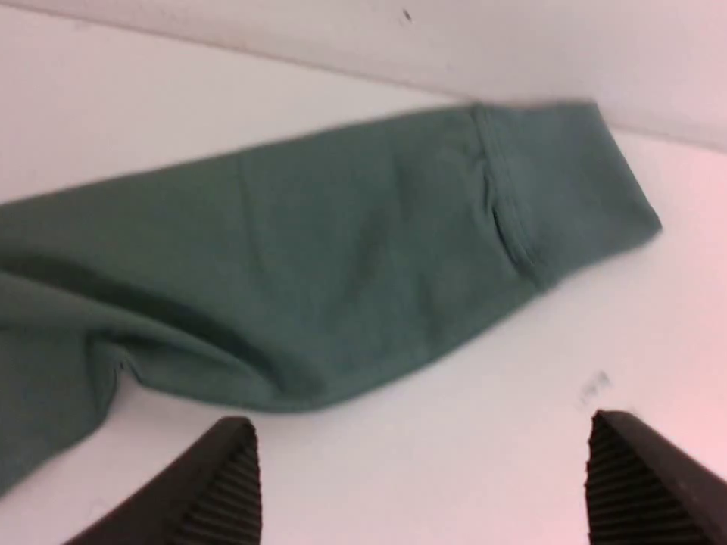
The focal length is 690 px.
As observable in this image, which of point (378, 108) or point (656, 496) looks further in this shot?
point (378, 108)

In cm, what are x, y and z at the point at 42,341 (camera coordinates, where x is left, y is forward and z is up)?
(13.7, 30.1, -2.9)

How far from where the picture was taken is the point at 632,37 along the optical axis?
0.968ft

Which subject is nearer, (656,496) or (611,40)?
(656,496)

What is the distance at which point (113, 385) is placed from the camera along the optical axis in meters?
0.284

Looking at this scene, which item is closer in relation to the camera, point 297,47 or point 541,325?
point 541,325

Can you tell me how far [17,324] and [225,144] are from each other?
126mm

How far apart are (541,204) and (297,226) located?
0.109 metres

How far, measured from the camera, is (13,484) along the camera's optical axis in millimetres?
273

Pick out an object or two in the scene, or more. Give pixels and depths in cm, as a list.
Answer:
- cuff (566, 174): 31.1 cm

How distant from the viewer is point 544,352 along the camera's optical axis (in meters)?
0.272

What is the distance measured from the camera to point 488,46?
33.1cm

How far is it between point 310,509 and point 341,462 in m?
0.020

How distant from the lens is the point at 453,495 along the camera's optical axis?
0.813 ft

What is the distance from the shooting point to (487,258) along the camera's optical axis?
0.952ft

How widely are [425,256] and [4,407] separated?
0.604 feet

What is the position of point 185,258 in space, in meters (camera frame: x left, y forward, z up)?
(0.077, 0.301, 0.006)

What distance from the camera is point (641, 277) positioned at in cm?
28.3
